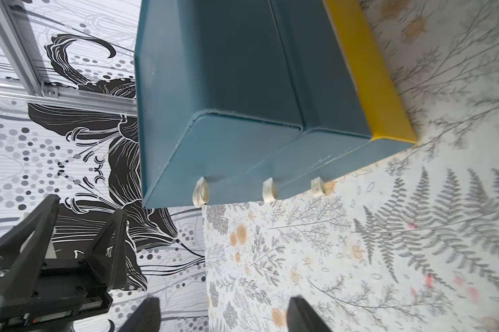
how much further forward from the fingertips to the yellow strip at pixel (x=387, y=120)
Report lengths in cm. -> Close to 13 centimetres.
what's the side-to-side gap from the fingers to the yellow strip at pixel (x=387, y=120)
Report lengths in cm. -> Probably 14 centimetres right.
